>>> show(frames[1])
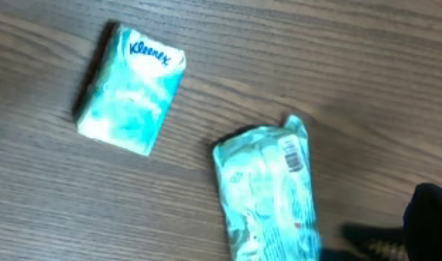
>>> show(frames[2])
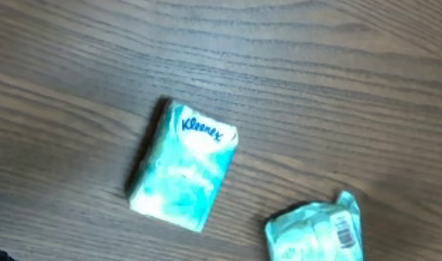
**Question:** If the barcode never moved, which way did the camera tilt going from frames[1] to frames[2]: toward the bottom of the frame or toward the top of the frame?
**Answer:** toward the top of the frame

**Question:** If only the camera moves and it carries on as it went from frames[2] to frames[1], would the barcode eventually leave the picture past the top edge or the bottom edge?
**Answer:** the top edge

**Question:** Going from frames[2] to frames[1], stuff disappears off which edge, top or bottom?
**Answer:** top

